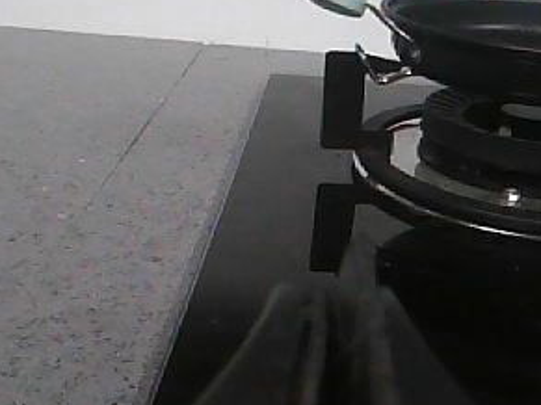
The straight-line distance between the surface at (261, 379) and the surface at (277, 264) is 26.9 cm.
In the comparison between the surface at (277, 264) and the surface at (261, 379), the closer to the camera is the surface at (261, 379).
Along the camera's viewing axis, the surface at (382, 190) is 42.8 cm out.
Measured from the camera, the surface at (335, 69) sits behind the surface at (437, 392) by 34.1 cm.
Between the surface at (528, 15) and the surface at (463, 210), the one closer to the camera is the surface at (463, 210).
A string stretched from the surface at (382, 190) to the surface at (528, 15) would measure 16.0 cm.
